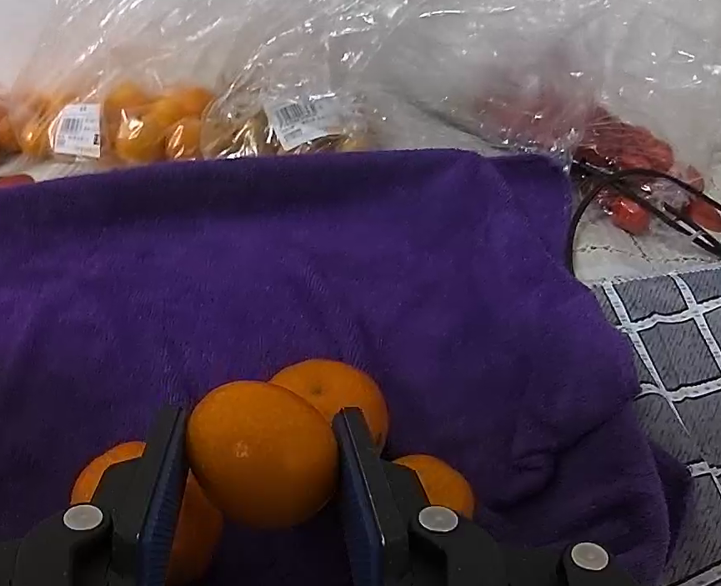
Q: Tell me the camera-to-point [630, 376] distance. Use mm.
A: 136 millimetres.
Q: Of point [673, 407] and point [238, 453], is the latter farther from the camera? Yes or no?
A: No.
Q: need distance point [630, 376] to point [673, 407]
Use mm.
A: 68 millimetres.
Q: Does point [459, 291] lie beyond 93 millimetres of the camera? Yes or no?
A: Yes.
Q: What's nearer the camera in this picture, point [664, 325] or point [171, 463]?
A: Point [171, 463].
